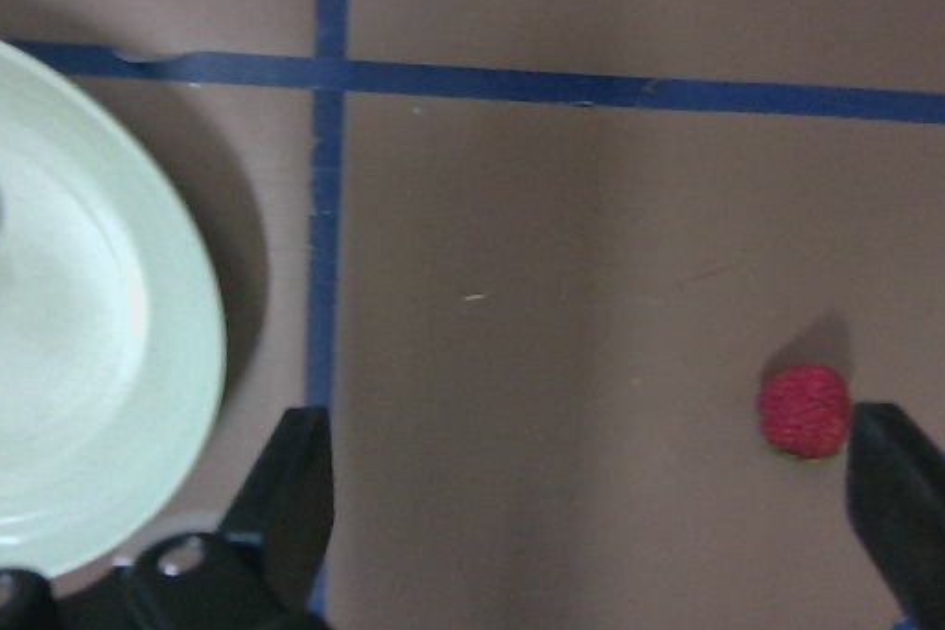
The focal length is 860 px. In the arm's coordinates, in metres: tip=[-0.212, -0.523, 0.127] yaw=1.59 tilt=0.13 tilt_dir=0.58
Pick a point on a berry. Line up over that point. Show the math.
Berry: at (802, 409)
Going straight down, the gripper lands at: (540, 212)
Offset right in the picture ≈ 0.086 m
Offset up in the picture ≈ -0.069 m
Picture right, in the arm's axes = (cos(yaw), sin(yaw)) = (cos(1.59), sin(1.59)) = (-0.019, 1.000)
Picture up, in the arm's axes = (-sin(yaw), cos(yaw)) = (-1.000, -0.019)
Move = offset right × picture right + offset up × picture up = 0.086 × (-0.019, 1.000) + (-0.069) × (-1.000, -0.019) = (0.067, 0.087) m
New position = tip + move = (-0.212, -0.523) + (0.067, 0.087) = (-0.145, -0.436) m
Distance to move = √(0.067² + 0.087²) = 0.110 m
Already lined up (within 0.02 m)? 0.110 ≥ 0.02, so no
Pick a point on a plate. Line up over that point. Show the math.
Plate: at (87, 402)
Going straight down, the gripper lands at: (540, 212)
Offset right in the picture ≈ -0.154 m
Offset up in the picture ≈ -0.060 m
Picture right, in the arm's axes = (cos(yaw), sin(yaw)) = (cos(1.59), sin(1.59)) = (-0.019, 1.000)
Picture up, in the arm's axes = (-sin(yaw), cos(yaw)) = (-1.000, -0.019)
Move = offset right × picture right + offset up × picture up = -0.154 × (-0.019, 1.000) + (-0.060) × (-1.000, -0.019) = (0.063, -0.153) m
New position = tip + move = (-0.212, -0.523) + (0.063, -0.153) = (-0.149, -0.676) m
Distance to move = √(0.063² + (-0.153)²) = 0.165 m
Already lined up (within 0.02 m)? 0.165 ≥ 0.02, so no
